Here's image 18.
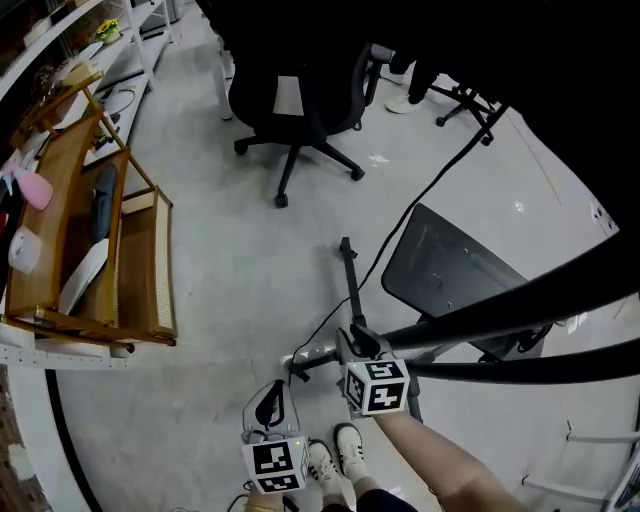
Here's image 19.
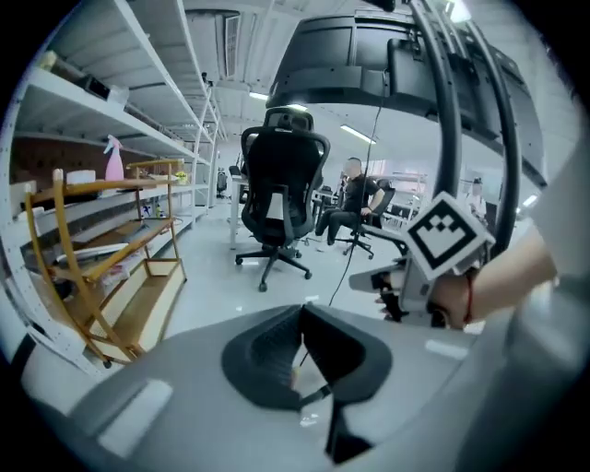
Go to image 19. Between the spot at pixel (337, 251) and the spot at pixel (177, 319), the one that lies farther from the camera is the spot at pixel (337, 251).
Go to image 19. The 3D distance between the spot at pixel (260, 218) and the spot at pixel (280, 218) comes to 13 centimeters.
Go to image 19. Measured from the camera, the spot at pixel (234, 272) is 104 centimeters away.
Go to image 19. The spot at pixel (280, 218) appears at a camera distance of 84 centimeters.
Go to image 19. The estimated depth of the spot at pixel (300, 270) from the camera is 124 centimeters.
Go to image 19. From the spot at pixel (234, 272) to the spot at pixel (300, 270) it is 57 centimeters.
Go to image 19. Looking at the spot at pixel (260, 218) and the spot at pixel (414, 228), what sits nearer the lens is the spot at pixel (414, 228).
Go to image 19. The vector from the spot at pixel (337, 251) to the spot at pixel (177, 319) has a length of 177 centimeters.
